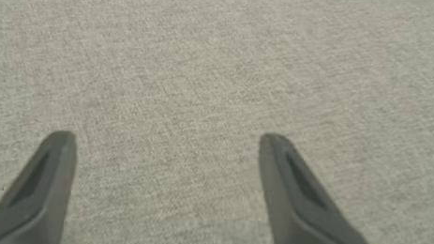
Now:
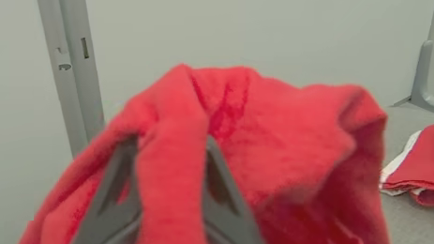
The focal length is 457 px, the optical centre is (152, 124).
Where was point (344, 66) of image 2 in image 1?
out of view
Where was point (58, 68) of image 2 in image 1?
out of view
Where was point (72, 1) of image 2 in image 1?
out of view
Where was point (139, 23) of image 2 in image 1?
out of view
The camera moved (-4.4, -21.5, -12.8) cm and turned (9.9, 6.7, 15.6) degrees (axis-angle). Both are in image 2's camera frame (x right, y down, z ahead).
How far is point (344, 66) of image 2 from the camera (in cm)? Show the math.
Match in image 1: out of view, so can't triangulate
Estimated depth ≈ 109.0 cm
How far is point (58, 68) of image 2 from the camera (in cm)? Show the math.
Match in image 1: out of view, so can't triangulate
Estimated depth ≈ 68.5 cm
